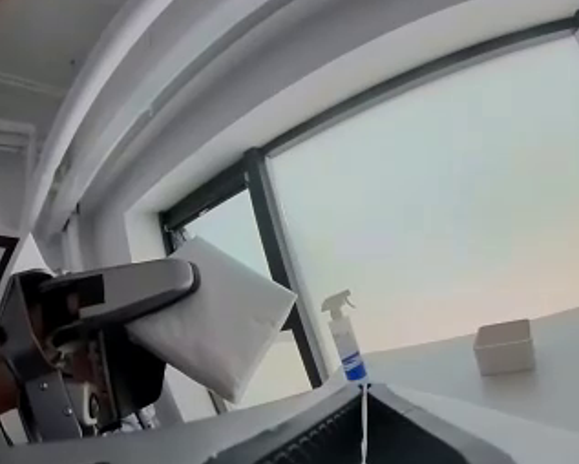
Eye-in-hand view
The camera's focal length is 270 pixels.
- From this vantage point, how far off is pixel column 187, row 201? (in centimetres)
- It's about 180.4 cm away.
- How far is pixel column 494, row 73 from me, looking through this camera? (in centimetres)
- Roughly 84.8 cm from the viewpoint.
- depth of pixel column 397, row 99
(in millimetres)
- Close to 1094 mm.
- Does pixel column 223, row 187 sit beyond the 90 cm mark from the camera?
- yes
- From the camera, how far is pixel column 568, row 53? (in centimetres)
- 65.2 cm or so.
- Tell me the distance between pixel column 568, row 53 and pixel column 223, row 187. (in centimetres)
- approx 179.6 cm
